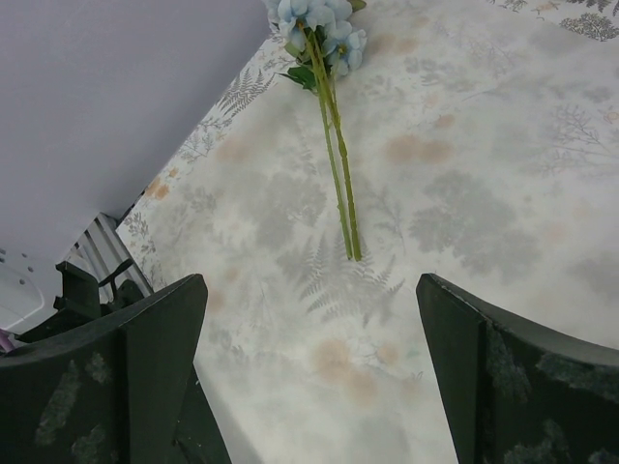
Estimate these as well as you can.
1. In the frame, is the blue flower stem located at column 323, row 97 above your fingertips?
yes
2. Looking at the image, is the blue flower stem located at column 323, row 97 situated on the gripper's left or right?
right
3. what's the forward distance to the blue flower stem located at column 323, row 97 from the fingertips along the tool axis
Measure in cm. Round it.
approx. 38 centimetres
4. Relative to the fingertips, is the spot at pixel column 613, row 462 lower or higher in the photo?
lower
